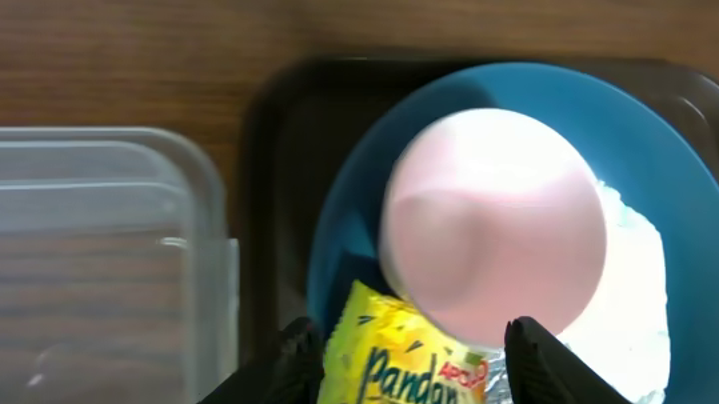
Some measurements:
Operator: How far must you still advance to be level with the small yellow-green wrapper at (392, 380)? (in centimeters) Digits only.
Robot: 4.3
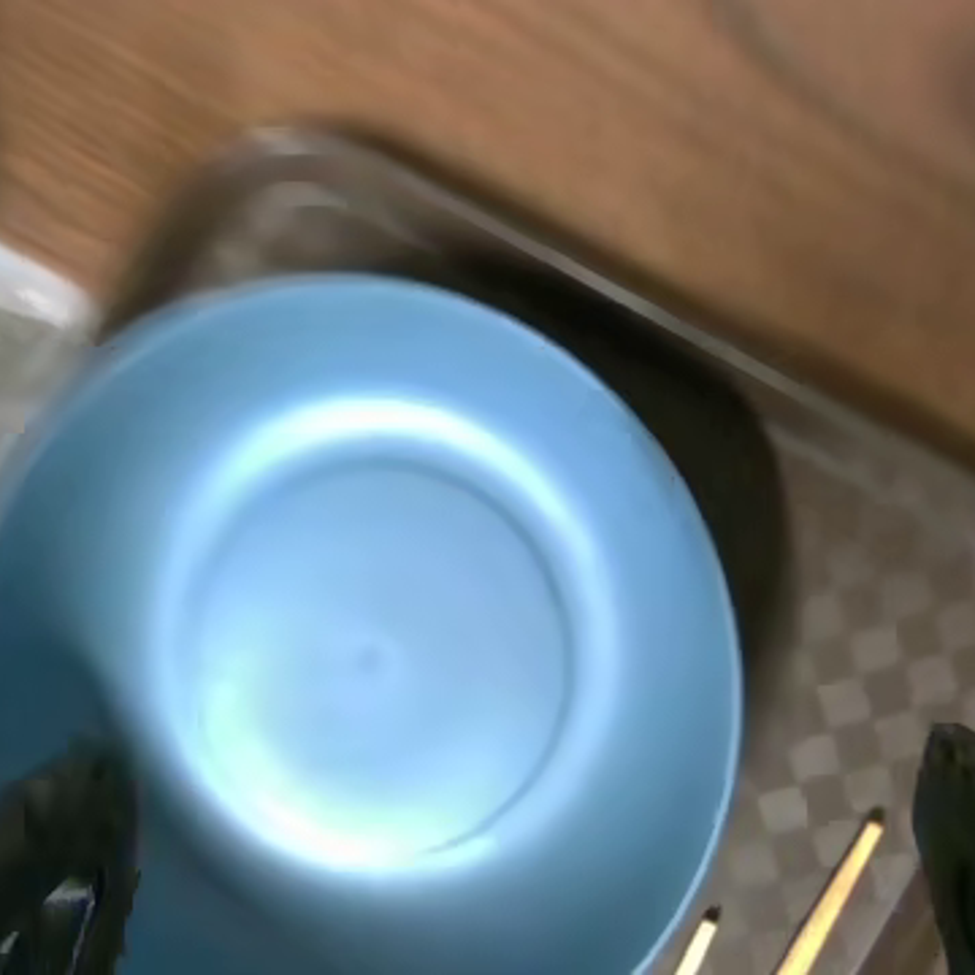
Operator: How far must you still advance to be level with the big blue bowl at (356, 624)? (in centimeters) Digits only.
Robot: 14.8
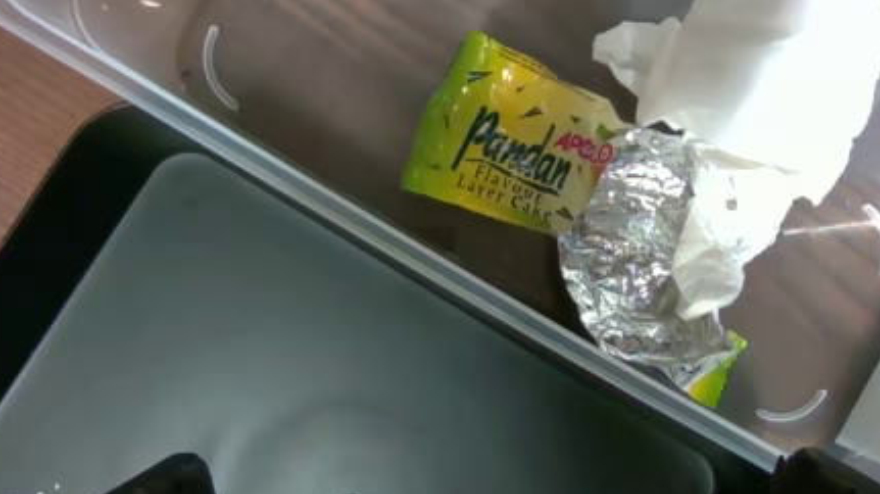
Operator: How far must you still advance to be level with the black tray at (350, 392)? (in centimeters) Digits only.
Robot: 12.5
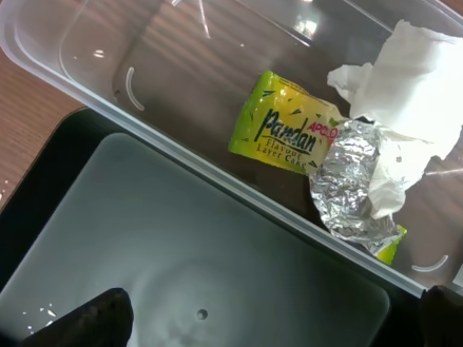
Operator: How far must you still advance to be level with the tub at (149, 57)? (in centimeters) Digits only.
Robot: 18.5
